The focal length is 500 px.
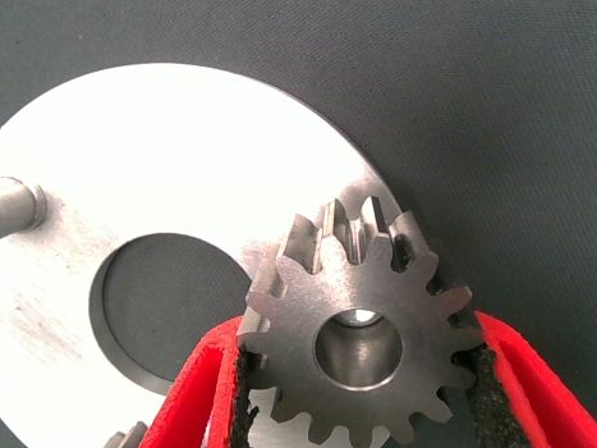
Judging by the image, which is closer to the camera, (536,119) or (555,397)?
(555,397)

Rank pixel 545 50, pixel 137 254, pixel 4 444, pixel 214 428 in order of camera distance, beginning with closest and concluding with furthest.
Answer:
pixel 214 428, pixel 545 50, pixel 137 254, pixel 4 444

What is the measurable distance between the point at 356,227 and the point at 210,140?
4.3 cm

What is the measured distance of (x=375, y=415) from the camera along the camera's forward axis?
85 millimetres

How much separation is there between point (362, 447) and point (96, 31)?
114 millimetres

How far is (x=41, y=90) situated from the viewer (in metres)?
0.129

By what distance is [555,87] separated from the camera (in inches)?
4.51

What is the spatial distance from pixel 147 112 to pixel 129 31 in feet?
0.072

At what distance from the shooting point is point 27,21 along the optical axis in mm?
126

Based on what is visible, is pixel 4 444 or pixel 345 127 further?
pixel 4 444

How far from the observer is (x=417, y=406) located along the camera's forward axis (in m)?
0.084

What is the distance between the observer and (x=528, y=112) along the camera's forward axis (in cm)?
11.7

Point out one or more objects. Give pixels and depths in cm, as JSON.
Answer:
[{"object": "bright silver disc", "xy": [115, 193], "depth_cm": 12.6}, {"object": "dull steel-grey gear", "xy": [358, 338], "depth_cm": 9.5}]

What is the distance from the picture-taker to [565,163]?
119 millimetres

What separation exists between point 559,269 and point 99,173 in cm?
12.0

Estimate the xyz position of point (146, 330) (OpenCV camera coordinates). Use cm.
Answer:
(-4.4, 3.1, 14.3)

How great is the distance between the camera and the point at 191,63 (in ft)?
0.402

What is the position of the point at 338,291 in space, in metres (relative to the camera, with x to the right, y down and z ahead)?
(0.006, 0.011, 0.079)
